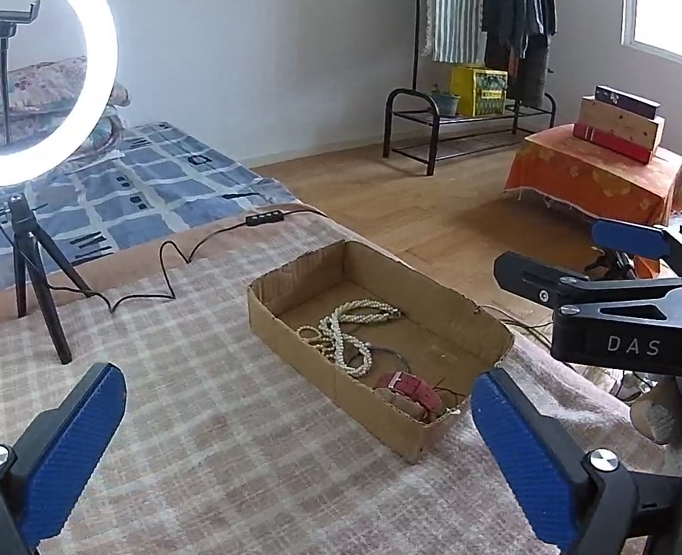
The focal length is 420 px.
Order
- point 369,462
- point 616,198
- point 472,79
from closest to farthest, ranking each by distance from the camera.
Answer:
point 369,462
point 616,198
point 472,79

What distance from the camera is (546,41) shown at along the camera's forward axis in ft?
6.518

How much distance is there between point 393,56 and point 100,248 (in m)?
2.072

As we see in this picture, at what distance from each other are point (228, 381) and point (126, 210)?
57.8 centimetres

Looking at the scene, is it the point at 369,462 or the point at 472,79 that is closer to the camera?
the point at 369,462

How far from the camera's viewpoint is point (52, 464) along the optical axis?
6.3 cm

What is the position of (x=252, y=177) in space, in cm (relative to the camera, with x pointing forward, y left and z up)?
(98.3, 21.3, 24.3)

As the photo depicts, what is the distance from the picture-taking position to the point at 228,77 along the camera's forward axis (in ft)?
5.447

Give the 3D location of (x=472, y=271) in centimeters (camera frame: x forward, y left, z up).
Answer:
(126.9, -41.3, 1.5)

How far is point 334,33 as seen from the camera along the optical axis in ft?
6.135

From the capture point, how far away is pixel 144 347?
0.456 meters

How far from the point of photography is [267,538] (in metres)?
0.286

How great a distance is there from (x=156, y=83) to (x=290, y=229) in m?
1.227

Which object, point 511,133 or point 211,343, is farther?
point 511,133

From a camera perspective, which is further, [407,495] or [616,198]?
[616,198]

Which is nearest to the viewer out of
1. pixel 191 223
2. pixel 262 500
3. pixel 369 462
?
pixel 262 500

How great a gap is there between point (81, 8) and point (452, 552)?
23.74 inches

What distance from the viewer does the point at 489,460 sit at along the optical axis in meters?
0.352

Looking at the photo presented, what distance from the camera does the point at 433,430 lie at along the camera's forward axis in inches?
13.07

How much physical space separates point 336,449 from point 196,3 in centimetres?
174.4

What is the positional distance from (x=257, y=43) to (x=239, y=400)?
1741 mm

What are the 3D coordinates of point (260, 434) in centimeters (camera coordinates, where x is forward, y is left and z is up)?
(37.2, 7.3, -14.9)

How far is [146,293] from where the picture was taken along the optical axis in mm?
543
